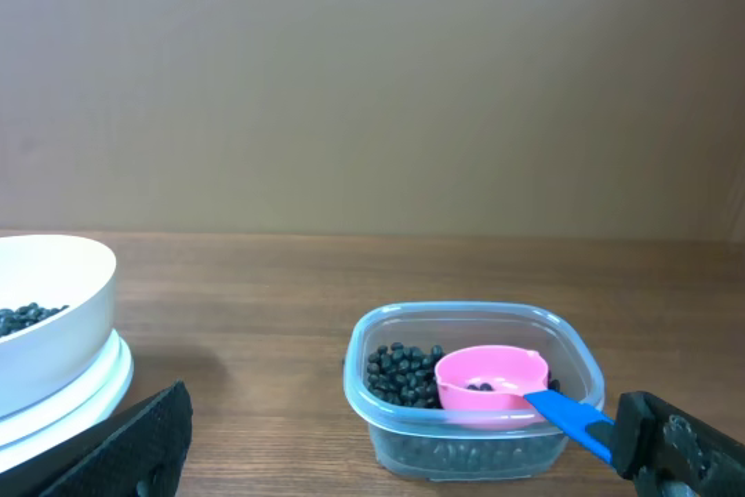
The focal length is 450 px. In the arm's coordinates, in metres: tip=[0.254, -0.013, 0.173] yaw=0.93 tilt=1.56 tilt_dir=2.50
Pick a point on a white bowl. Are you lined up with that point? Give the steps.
White bowl: pixel (50, 269)
Going straight down, the gripper lands: below the picture
Error right in the picture ≈ -0.289 m
Error up in the picture ≈ 0.247 m
Picture right, in the arm's axes = (cos(yaw), sin(yaw)) = (cos(0.93), sin(0.93)) = (0.598, 0.802)
Picture up, in the arm's axes = (-sin(yaw), cos(yaw)) = (-0.802, 0.598)
Move = error right · picture right + error up · picture up = -0.289 · (0.598, 0.802) + 0.247 · (-0.802, 0.598) = (-0.371, -0.084) m
Target = tip + move = (0.254, -0.013) + (-0.371, -0.084) = (-0.117, -0.097) m
Distance to move = √((-0.371)² + (-0.084)²) = 0.380 m
Lined up (within 0.02 m)? 0.380 ≥ 0.02, so no
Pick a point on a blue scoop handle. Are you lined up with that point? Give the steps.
Blue scoop handle: pixel (574, 416)
Going straight down, the gripper lands: below the picture
Error right in the picture ≈ 0.089 m
Error up in the picture ≈ 0.100 m
Picture right, in the arm's axes = (cos(yaw), sin(yaw)) = (cos(0.93), sin(0.93)) = (0.598, 0.802)
Picture up, in the arm's axes = (-sin(yaw), cos(yaw)) = (-0.802, 0.598)
Move = error right · picture right + error up · picture up = 0.089 · (0.598, 0.802) + 0.100 · (-0.802, 0.598) = (-0.027, 0.131) m
Target = tip + move = (0.254, -0.013) + (-0.027, 0.131) = (0.227, 0.118) m
Distance to move = √((-0.027)² + 0.131²) = 0.134 m
Lined up (within 0.02 m)? 0.134 ≥ 0.02, so no
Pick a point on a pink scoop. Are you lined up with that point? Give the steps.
Pink scoop: pixel (504, 366)
Going straight down, the gripper lands: below the picture
Error right in the picture ≈ 0.074 m
Error up in the picture ≈ 0.186 m
Picture right, in the arm's axes = (cos(yaw), sin(yaw)) = (cos(0.93), sin(0.93)) = (0.598, 0.802)
Picture up, in the arm's axes = (-sin(yaw), cos(yaw)) = (-0.802, 0.598)
Move = error right · picture right + error up · picture up = 0.074 · (0.598, 0.802) + 0.186 · (-0.802, 0.598) = (-0.105, 0.171) m
Target = tip + move = (0.254, -0.013) + (-0.105, 0.171) = (0.149, 0.158) m
Distance to move = √((-0.105)² + 0.171²) = 0.201 m
Lined up (within 0.02 m)? 0.201 ≥ 0.02, so no
